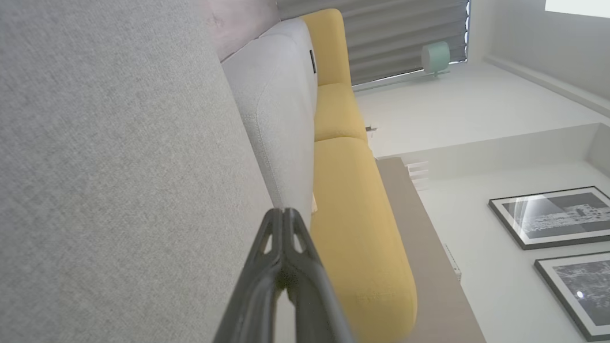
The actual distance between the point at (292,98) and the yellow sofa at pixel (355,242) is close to 54.0 centimetres.
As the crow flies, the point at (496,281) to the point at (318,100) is 173.8 centimetres.
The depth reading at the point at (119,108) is 16.3 centimetres.
